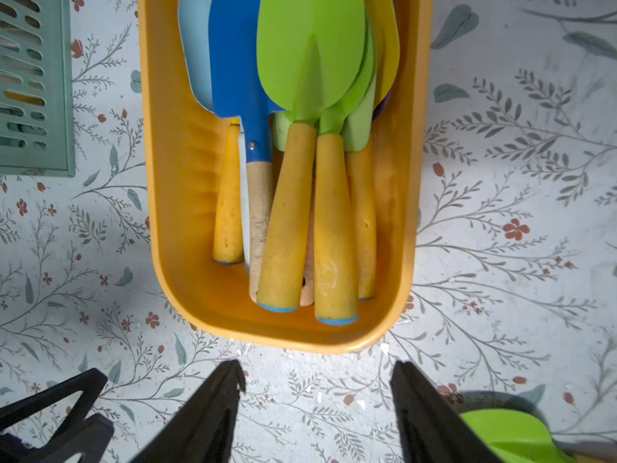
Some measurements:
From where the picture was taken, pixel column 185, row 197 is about 196 millimeters away.
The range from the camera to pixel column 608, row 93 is 155 millimeters.
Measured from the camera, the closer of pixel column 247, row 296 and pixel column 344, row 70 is pixel column 344, row 70.
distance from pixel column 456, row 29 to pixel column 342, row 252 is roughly 164 millimeters
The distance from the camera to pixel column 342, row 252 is 144 millimeters.
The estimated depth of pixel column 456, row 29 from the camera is 171 millimeters.
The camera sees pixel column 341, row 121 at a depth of 158 millimeters.
